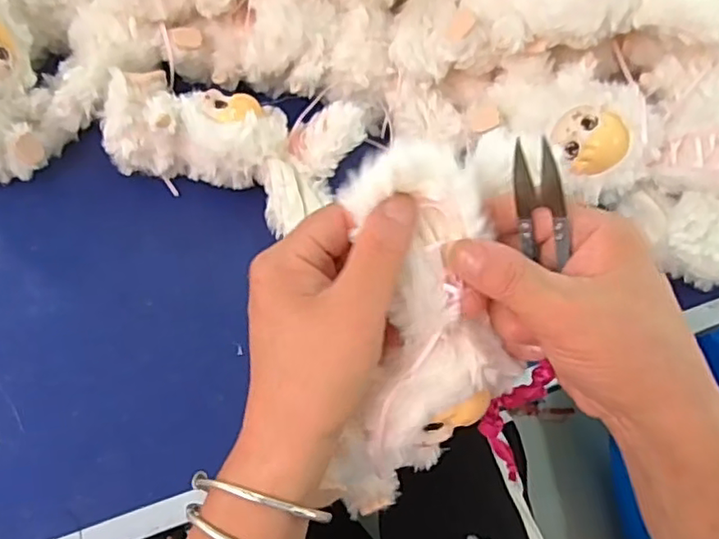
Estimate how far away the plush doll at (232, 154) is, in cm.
49.3
